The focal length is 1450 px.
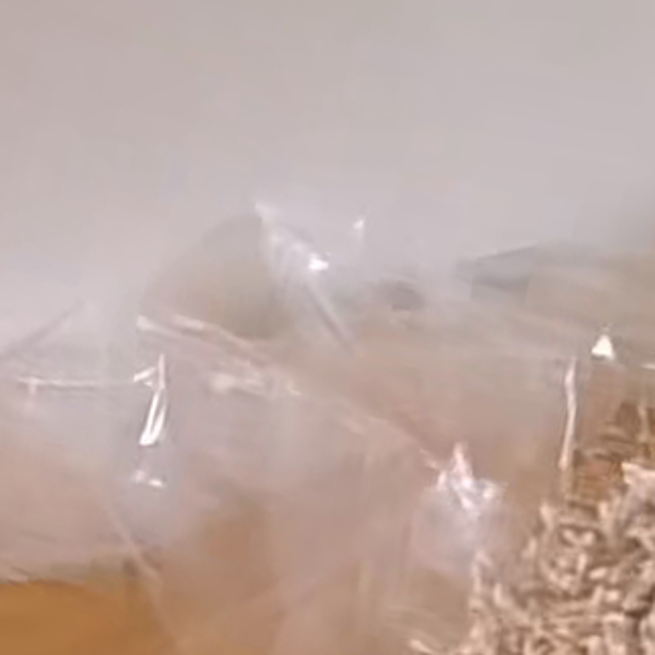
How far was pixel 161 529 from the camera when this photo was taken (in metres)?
0.828

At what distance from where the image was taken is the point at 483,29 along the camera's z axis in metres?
1.237

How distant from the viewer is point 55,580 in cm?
80.8

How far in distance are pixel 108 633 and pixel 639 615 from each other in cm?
28.4

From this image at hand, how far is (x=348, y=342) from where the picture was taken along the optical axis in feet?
3.043

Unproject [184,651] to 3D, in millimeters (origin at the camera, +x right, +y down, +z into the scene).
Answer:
(-78, 175, 774)

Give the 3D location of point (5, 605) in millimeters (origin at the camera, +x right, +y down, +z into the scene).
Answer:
(-180, 155, 794)

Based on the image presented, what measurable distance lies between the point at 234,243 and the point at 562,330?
0.225m

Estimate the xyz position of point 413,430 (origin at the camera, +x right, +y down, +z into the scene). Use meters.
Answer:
(0.052, 0.063, 0.880)

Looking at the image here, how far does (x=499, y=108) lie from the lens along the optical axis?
4.142 ft

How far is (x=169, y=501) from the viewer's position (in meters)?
0.838

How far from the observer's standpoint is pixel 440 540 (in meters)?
0.776

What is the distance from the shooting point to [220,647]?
30.61 inches

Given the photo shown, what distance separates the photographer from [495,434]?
2.905ft

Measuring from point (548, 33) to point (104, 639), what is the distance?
72.3 centimetres

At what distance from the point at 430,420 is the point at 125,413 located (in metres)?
0.186

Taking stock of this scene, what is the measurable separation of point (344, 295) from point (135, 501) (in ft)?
0.704
